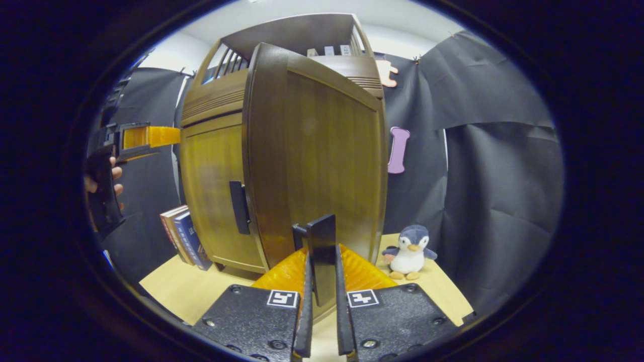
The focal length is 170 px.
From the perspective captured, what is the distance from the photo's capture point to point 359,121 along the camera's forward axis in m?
0.241

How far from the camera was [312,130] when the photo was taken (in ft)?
0.551

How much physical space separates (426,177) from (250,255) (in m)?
1.053

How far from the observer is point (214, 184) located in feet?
1.138

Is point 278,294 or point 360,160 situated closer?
point 278,294

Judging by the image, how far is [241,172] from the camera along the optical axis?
0.338 m

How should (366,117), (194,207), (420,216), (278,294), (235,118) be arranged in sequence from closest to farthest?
(278,294) < (366,117) < (235,118) < (194,207) < (420,216)

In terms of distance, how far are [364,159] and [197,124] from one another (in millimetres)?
428

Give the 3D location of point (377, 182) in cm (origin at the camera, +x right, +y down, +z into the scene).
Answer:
(11.0, -0.6, 31.7)

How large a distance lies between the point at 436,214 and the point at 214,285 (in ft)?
4.334

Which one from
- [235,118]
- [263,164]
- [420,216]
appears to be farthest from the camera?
[420,216]

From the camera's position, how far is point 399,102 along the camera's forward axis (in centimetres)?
80.4

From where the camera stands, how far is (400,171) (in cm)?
91.4

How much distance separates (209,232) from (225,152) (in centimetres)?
28.8

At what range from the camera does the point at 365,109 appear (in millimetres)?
250

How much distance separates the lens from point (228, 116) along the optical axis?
30.2cm

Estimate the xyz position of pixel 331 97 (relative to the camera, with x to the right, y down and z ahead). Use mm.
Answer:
(11, -129, 182)

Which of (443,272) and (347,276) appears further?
(443,272)

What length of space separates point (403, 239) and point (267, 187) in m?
0.475

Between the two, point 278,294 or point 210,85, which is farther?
point 210,85

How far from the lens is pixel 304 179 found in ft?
0.549

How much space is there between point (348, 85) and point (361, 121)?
7.4 centimetres

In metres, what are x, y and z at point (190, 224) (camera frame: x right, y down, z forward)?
(-0.483, 0.166, 0.420)
